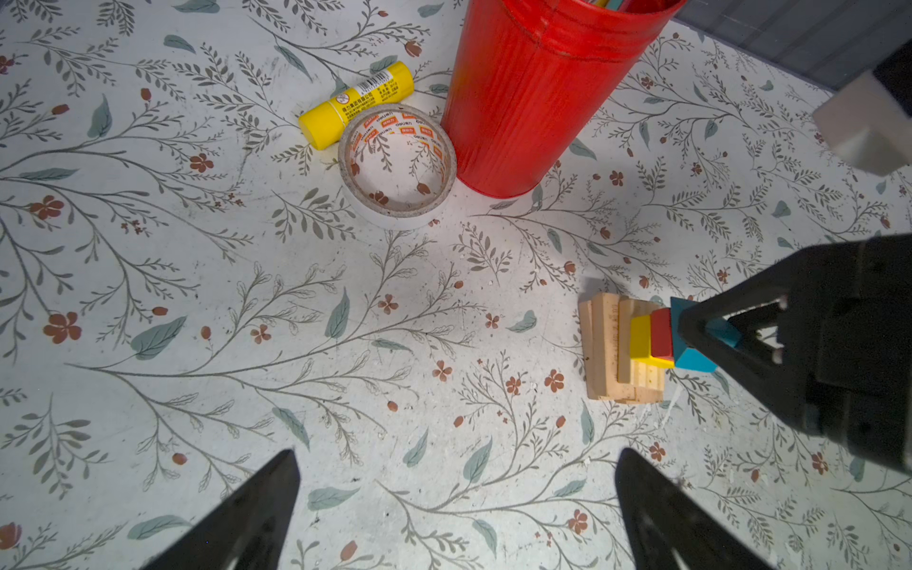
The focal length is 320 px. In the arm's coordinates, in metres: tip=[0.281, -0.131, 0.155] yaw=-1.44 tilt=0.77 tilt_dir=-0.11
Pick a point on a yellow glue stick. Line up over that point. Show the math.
Yellow glue stick: pixel (384, 88)
Spot straight below the gripper: (408, 418)
Error right in the image ≈ -0.028 m
Error up in the image ≈ 0.237 m
Image right, in the arm's axes = (cos(yaw), sin(yaw)) = (cos(-1.44), sin(-1.44)) = (0.130, -0.991)
Image up, in the arm's axes = (-sin(yaw), cos(yaw)) = (0.991, 0.130)
Move = error right × image right + error up × image up = -0.028 × (0.130, -0.991) + 0.237 × (0.991, 0.130) = (0.231, 0.059) m
Goal = tip + move = (0.281, -0.131) + (0.231, 0.059) = (0.512, -0.072) m
Length of the move = √(0.231² + 0.059²) = 0.238 m
Lined up before moving (within 0.02 m)? 0.238 ≥ 0.02, so no
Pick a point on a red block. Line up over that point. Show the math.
Red block: pixel (660, 319)
Spot straight below the gripper: (408, 418)
Error right in the image ≈ 0.156 m
Error up in the image ≈ 0.059 m
Image right, in the arm's axes = (cos(yaw), sin(yaw)) = (cos(-1.44), sin(-1.44)) = (0.130, -0.991)
Image up, in the arm's axes = (-sin(yaw), cos(yaw)) = (0.991, 0.130)
Move = error right × image right + error up × image up = 0.156 × (0.130, -0.991) + 0.059 × (0.991, 0.130) = (0.079, -0.147) m
Goal = tip + move = (0.281, -0.131) + (0.079, -0.147) = (0.360, -0.278) m
Length of the move = √(0.079² + (-0.147)²) = 0.167 m
Lined up before moving (within 0.02 m)? 0.167 ≥ 0.02, so no
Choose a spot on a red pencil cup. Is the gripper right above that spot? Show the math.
Red pencil cup: pixel (546, 56)
Spot straight below the gripper: (408, 418)
Error right in the image ≈ 0.053 m
Error up in the image ≈ 0.172 m
Image right, in the arm's axes = (cos(yaw), sin(yaw)) = (cos(-1.44), sin(-1.44)) = (0.130, -0.991)
Image up, in the arm's axes = (-sin(yaw), cos(yaw)) = (0.991, 0.130)
Move = error right × image right + error up × image up = 0.053 × (0.130, -0.991) + 0.172 × (0.991, 0.130) = (0.177, -0.030) m
Goal = tip + move = (0.281, -0.131) + (0.177, -0.030) = (0.458, -0.161) m
Length of the move = √(0.177² + (-0.030)²) = 0.180 m
Lined up (within 0.02 m)? 0.180 ≥ 0.02, so no
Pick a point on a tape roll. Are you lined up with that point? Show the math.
Tape roll: pixel (397, 155)
Spot straight below the gripper: (408, 418)
Error right in the image ≈ -0.016 m
Error up in the image ≈ 0.198 m
Image right, in the arm's axes = (cos(yaw), sin(yaw)) = (cos(-1.44), sin(-1.44)) = (0.130, -0.991)
Image up, in the arm's axes = (-sin(yaw), cos(yaw)) = (0.991, 0.130)
Move = error right × image right + error up × image up = -0.016 × (0.130, -0.991) + 0.198 × (0.991, 0.130) = (0.194, 0.042) m
Goal = tip + move = (0.281, -0.131) + (0.194, 0.042) = (0.475, -0.089) m
Length of the move = √(0.194² + 0.042²) = 0.198 m
Lined up (within 0.02 m)? 0.198 ≥ 0.02, so no
